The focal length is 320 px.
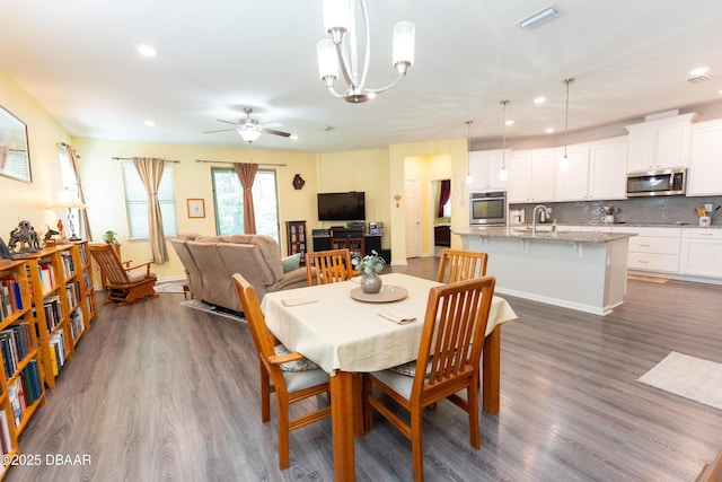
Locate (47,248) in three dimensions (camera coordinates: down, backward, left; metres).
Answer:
(0.07, -2.98, 2.93)

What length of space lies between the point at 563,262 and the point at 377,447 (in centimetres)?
349

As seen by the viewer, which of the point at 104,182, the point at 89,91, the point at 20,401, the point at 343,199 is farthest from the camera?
the point at 343,199

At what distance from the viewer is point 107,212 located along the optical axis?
594 centimetres

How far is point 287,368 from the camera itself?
1.74m

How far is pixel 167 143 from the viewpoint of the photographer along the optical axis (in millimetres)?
6301

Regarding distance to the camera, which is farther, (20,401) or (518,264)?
(518,264)

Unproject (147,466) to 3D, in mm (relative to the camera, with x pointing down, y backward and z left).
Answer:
(1225, -1725, 1161)

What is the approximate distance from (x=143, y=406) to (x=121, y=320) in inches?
94.2

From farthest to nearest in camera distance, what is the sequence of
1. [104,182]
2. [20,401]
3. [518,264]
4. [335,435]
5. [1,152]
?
[104,182] → [518,264] → [1,152] → [20,401] → [335,435]

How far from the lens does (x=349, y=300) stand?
6.59 feet

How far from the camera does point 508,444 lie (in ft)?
5.96

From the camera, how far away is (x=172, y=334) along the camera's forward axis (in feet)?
11.7

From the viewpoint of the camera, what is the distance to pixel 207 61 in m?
3.00

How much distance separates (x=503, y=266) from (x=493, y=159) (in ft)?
9.69

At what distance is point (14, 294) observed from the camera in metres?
2.05

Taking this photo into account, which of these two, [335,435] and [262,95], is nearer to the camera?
[335,435]

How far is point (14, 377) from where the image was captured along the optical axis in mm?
1932

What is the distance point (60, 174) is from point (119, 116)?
122 cm

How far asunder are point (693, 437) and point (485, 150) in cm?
601

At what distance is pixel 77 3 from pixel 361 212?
6.05m

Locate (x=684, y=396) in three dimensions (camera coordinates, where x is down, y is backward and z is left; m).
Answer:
(1.07, -2.18, -2.22)

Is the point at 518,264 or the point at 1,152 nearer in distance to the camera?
the point at 1,152
